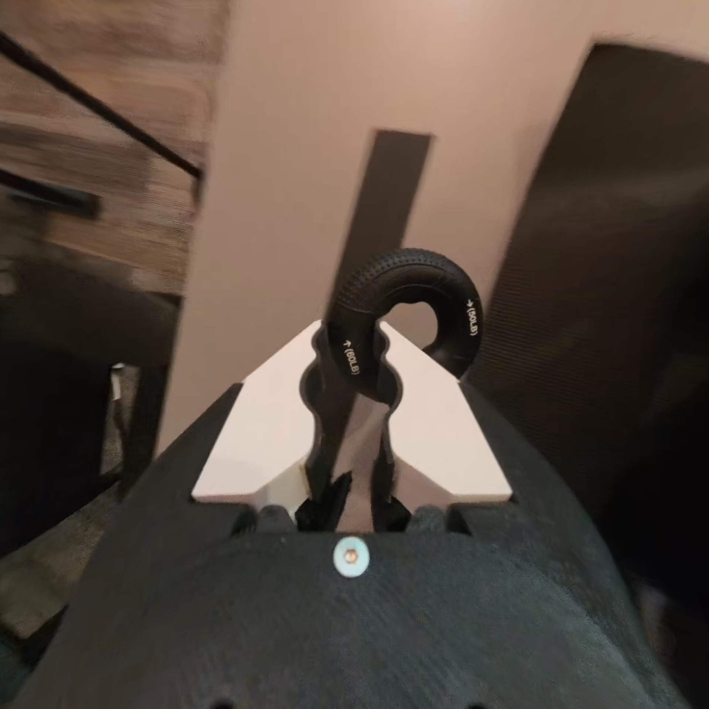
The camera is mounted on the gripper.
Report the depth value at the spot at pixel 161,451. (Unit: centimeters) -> Approx. 31.1 centimeters
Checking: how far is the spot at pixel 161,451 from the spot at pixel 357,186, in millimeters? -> Approx. 320 millimeters
